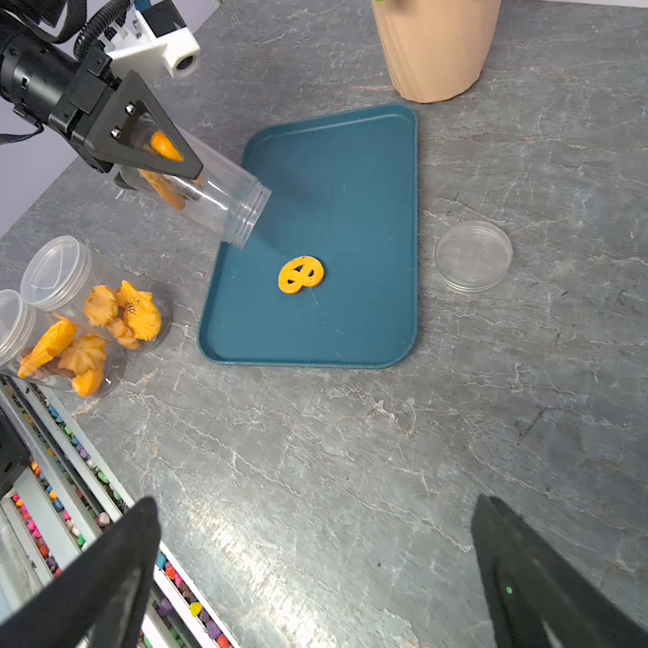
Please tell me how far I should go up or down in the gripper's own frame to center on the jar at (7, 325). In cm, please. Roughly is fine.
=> Down 5 cm.
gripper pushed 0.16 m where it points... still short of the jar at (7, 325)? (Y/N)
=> Y.
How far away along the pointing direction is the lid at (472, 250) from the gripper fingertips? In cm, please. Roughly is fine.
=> 27 cm.
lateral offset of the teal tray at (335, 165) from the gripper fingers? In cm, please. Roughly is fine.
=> Right 2 cm.
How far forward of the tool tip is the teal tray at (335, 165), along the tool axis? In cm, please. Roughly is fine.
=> 40 cm.
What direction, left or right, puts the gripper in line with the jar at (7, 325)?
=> Left.
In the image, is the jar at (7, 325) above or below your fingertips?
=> Above.
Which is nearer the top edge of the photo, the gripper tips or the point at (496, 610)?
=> The gripper tips.
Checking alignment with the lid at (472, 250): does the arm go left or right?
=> Right.
